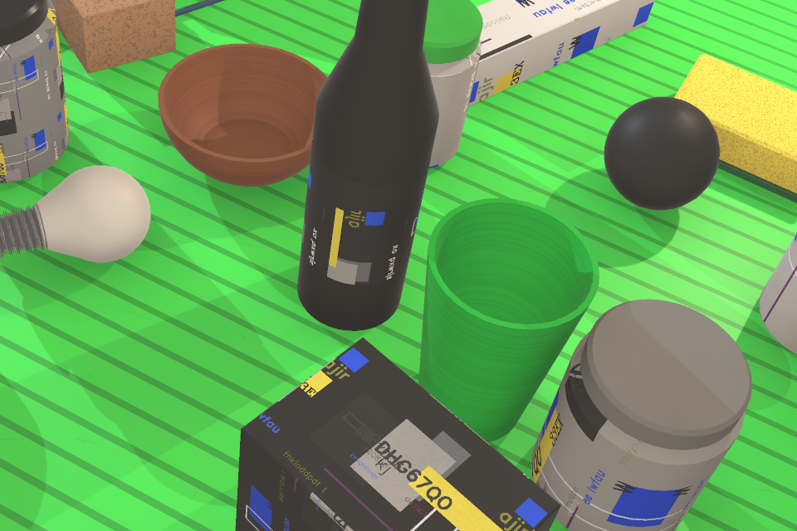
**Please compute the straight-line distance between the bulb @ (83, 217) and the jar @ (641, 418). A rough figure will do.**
0.31 metres

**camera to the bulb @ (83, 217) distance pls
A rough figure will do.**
0.60 metres

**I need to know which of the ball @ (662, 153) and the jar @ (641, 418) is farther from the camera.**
The ball

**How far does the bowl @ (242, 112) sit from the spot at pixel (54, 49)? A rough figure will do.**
0.13 metres

